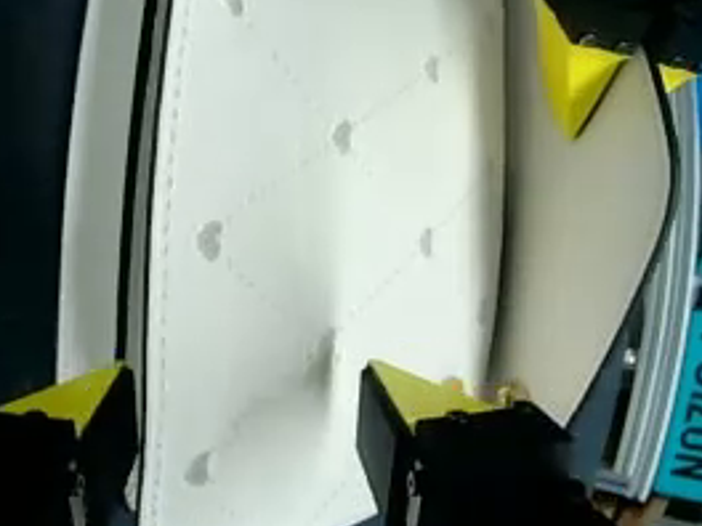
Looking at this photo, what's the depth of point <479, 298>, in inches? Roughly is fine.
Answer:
7in
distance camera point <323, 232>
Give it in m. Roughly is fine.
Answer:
0.12m
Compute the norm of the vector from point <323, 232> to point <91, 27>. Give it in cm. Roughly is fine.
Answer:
8cm
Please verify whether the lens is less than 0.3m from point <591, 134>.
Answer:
yes
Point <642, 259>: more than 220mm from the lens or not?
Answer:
no
